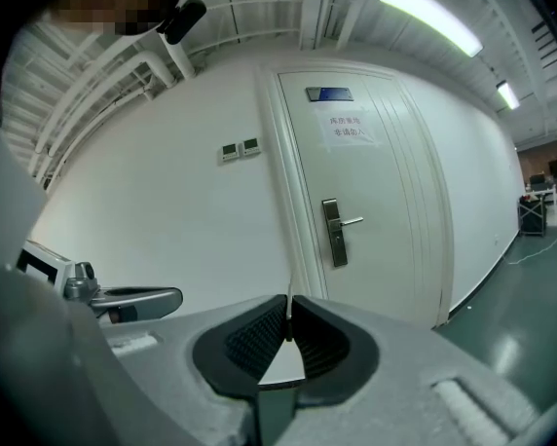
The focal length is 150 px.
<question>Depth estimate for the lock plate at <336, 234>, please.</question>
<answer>0.652 m.</answer>
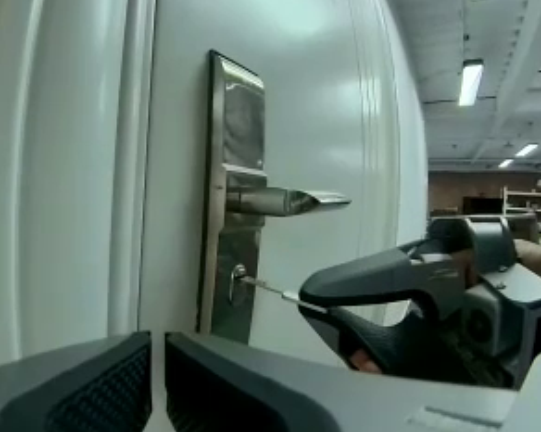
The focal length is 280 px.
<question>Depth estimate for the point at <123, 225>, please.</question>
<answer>0.152 m.</answer>
